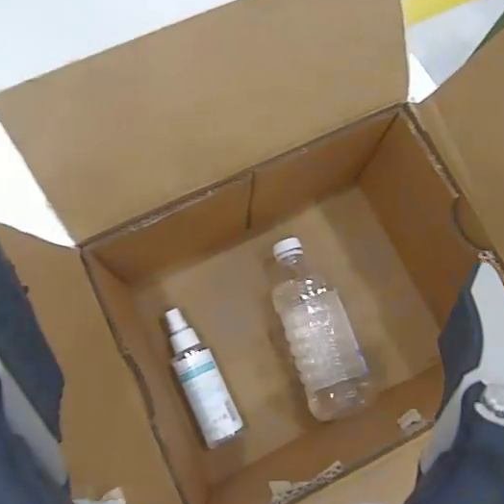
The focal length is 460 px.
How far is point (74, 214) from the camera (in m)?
0.34
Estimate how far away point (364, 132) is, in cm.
40.9
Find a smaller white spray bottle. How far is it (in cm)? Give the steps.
Position in the image: (205, 377)
Opposite edges: (170, 309), (226, 438)
Size in pixels = √((226 − 170)² + (438 − 309)²) = 141 px
Physical size ≈ 13.7 cm
Distance = focal length × physical size ÷ size in pixels = 460 × 13.7 ÷ 141 = 44.7 cm
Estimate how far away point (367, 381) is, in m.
0.46
